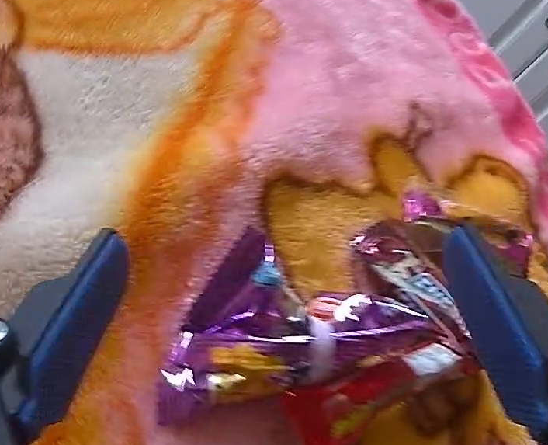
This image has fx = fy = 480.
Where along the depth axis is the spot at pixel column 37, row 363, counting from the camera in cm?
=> Roughly 7.5 cm
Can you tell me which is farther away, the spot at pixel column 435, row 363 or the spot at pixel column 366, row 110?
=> The spot at pixel column 366, row 110
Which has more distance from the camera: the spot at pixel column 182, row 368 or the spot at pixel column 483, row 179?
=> The spot at pixel column 483, row 179
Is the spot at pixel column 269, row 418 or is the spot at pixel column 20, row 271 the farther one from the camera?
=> The spot at pixel column 269, row 418
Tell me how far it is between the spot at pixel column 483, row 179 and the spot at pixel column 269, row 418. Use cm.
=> Roughly 20.1 cm
